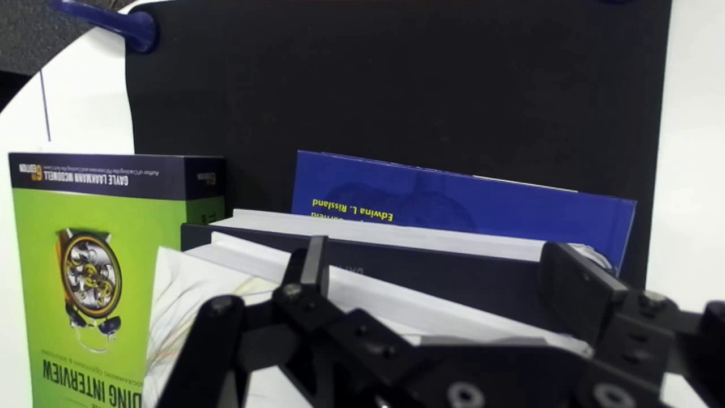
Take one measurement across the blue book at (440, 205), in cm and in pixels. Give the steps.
Real size ≈ 18.5 cm
Edges: (295, 181), (628, 237)
Apparent size = √((628 - 295)² + (237 - 181)²) = 338 px
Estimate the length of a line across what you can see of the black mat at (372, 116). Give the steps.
Real size ≈ 38.0 cm
Edges: (128, 94), (658, 143)
Apparent size = √((658 - 128)² + (143 - 94)²) = 532 px
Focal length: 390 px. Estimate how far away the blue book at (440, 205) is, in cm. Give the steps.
Depth = focal length · real size / apparent size = 390 · 18.5 / 338 = 21.3 cm
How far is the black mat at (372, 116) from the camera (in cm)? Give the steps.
Depth = focal length · real size / apparent size = 390 · 38.0 / 532 = 27.9 cm
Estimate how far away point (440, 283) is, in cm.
17.3
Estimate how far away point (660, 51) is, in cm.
20.8
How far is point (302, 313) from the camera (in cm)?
10.5
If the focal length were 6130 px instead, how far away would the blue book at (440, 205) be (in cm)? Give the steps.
Depth = focal length · real size / apparent size = 6130 · 18.5 / 338 = 335.5 cm
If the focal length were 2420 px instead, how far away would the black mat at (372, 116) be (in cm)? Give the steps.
Depth = focal length · real size / apparent size = 2420 · 38.0 / 532 = 172.9 cm
